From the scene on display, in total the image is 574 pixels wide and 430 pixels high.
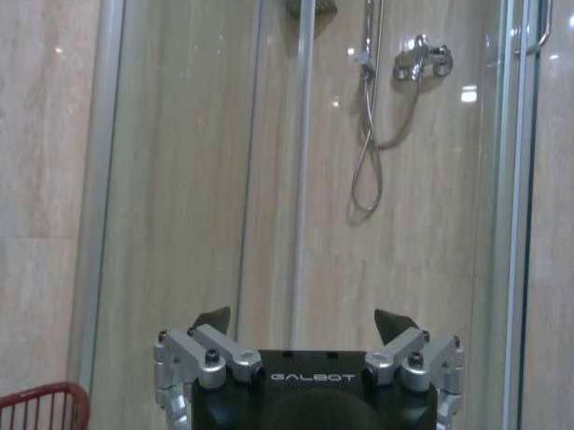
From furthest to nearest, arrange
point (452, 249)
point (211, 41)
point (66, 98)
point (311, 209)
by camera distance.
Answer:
point (311, 209)
point (452, 249)
point (211, 41)
point (66, 98)

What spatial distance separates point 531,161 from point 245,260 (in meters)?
0.883

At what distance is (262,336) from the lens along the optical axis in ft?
4.283

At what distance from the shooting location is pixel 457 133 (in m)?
1.103

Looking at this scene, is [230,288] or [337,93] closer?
[230,288]

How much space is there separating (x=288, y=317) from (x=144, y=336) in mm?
416

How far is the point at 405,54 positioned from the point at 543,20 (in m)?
0.507

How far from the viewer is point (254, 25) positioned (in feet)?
3.672

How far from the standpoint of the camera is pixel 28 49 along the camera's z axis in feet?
1.767

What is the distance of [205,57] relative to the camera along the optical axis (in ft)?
2.651

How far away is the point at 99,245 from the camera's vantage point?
0.641m

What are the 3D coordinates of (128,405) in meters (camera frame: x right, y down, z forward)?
(-0.368, 0.332, 0.706)

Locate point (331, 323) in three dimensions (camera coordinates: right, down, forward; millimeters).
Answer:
(183, 329, 1230)

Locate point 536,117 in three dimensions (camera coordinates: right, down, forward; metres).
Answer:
(0.562, -0.164, 0.681)

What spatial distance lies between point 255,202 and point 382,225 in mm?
499

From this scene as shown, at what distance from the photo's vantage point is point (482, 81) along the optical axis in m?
1.085

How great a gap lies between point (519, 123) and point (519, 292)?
0.281 metres

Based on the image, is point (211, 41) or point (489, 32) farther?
point (489, 32)

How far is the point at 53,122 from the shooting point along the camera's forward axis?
578 millimetres

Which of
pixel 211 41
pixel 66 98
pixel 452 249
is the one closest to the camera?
pixel 66 98

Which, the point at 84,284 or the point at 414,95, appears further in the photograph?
the point at 414,95

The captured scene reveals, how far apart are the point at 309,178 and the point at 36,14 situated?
2.968ft

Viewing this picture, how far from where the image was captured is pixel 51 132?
575 millimetres
